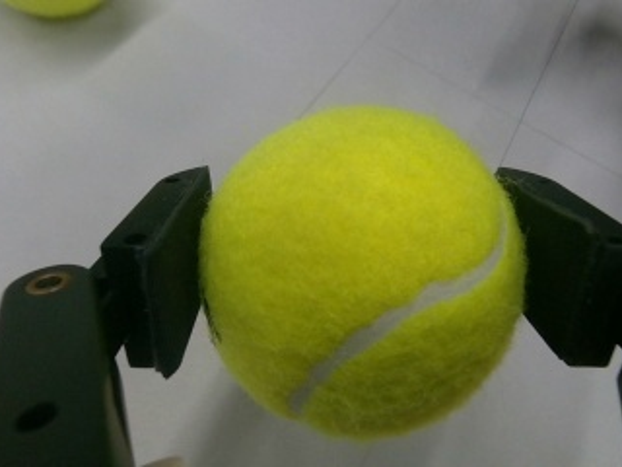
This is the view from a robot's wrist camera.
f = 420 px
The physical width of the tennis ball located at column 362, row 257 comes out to 0.053 meters.
